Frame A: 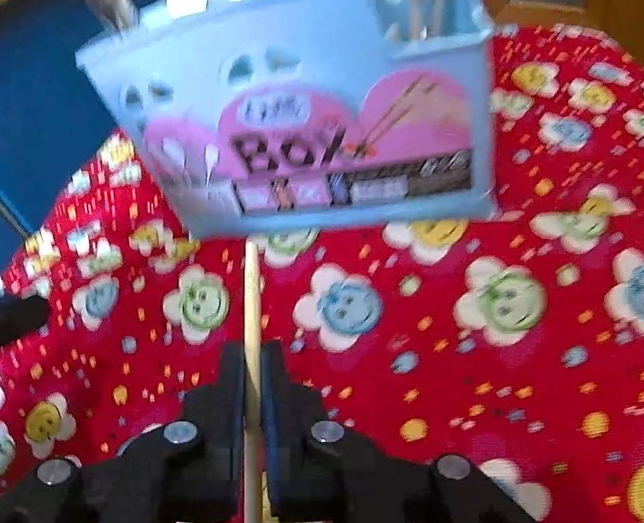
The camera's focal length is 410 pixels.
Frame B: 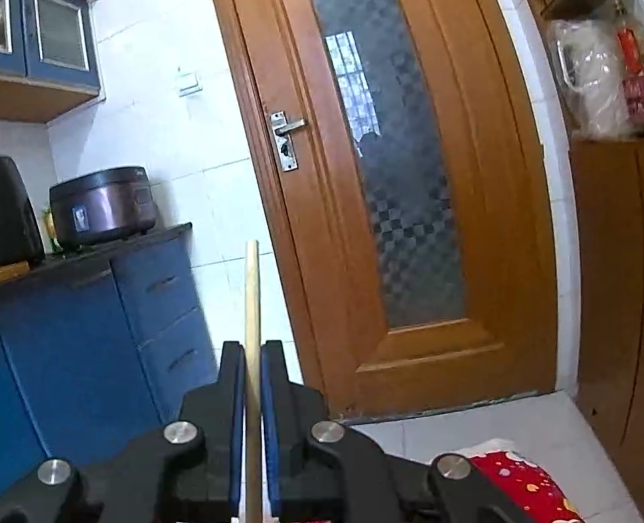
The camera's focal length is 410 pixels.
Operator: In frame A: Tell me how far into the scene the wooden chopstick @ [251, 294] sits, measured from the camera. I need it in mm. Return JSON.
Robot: {"estimate_mm": 133}
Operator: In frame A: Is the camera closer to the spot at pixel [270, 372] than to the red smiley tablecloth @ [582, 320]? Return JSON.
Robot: {"estimate": true}
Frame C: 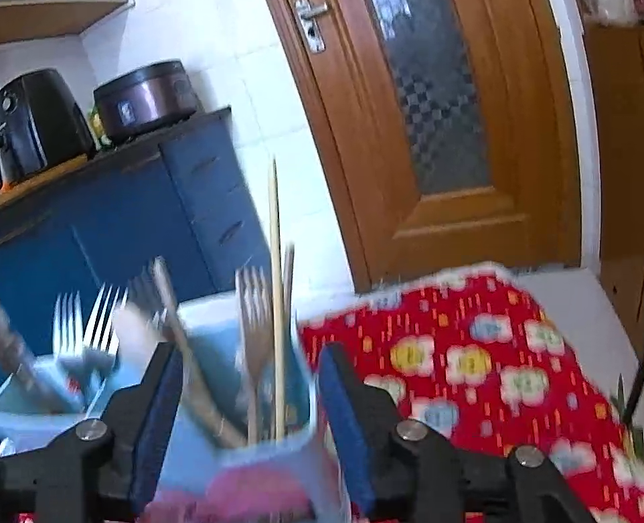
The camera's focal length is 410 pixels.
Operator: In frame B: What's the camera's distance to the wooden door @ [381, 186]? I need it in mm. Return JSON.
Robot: {"estimate_mm": 1189}
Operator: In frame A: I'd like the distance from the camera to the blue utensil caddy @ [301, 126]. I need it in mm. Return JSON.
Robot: {"estimate_mm": 169}
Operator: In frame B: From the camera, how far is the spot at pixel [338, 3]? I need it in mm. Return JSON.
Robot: {"estimate_mm": 1078}
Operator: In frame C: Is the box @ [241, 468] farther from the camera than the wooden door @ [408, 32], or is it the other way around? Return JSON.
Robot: {"estimate": "wooden door"}
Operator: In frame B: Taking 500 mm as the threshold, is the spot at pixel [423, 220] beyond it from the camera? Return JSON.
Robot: {"estimate": true}
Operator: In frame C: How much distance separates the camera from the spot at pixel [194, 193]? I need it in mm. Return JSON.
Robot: {"estimate_mm": 1136}
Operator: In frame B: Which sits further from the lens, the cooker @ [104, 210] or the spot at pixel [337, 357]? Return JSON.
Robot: {"estimate": "spot at pixel [337, 357]"}
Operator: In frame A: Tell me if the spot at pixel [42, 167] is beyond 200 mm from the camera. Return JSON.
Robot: {"estimate": true}
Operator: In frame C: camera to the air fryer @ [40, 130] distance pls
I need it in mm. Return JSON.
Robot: {"estimate_mm": 793}
